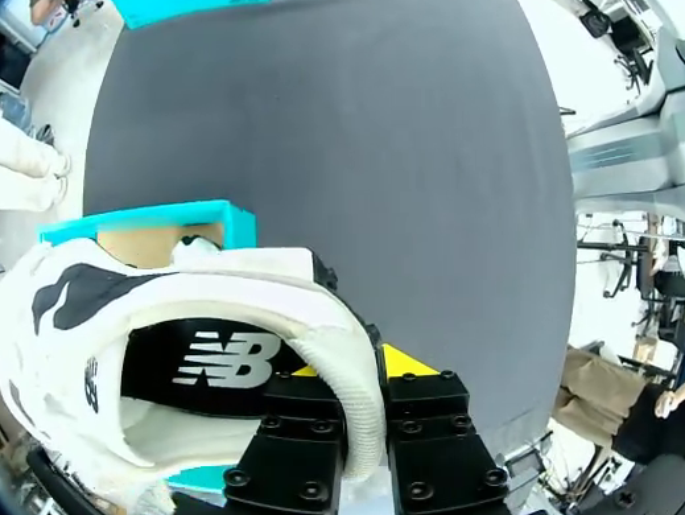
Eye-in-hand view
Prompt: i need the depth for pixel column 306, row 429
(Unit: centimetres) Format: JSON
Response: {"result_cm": 7.0}

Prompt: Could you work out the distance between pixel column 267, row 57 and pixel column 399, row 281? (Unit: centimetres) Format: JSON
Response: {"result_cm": 40.9}

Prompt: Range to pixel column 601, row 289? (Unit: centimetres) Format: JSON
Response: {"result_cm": 148.5}

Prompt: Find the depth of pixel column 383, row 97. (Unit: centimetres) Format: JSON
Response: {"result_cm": 37.9}

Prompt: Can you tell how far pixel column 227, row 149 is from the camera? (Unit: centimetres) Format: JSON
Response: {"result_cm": 35.1}

